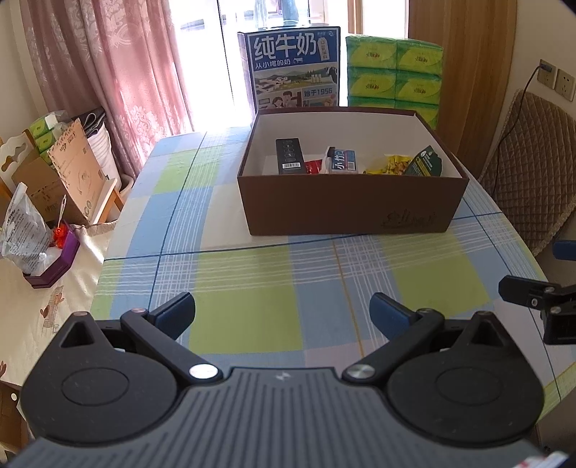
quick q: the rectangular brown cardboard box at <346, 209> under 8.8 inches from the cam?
no
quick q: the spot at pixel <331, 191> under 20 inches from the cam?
yes
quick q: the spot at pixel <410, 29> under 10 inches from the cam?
no
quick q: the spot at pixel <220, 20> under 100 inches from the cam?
yes
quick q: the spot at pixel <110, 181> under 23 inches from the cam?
no
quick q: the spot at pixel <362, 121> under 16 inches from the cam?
no
